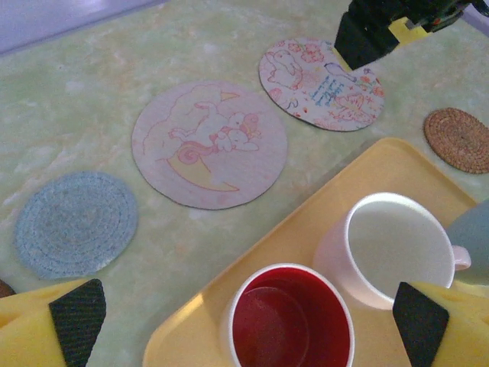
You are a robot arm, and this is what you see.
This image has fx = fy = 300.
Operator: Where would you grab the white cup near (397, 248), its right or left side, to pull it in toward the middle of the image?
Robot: left
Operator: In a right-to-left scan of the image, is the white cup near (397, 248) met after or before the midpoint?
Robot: before
